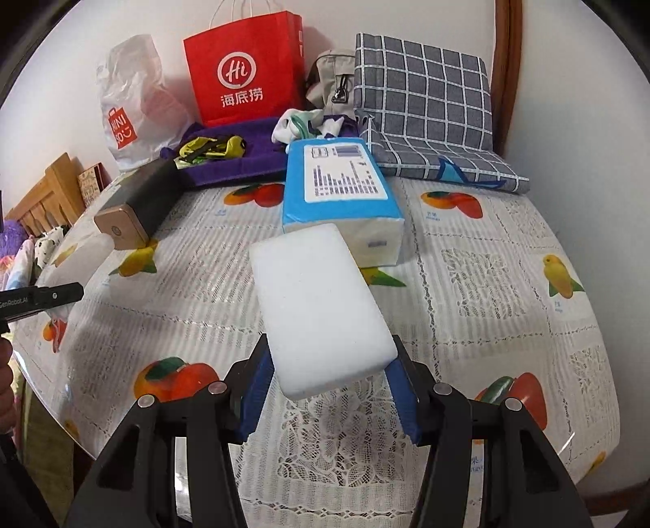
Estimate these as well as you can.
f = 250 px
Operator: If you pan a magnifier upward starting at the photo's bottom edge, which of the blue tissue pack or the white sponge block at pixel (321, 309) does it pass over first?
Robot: the white sponge block
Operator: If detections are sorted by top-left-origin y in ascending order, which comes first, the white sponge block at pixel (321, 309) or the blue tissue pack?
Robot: the blue tissue pack
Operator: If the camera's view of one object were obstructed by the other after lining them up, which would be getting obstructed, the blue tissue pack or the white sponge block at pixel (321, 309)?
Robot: the blue tissue pack
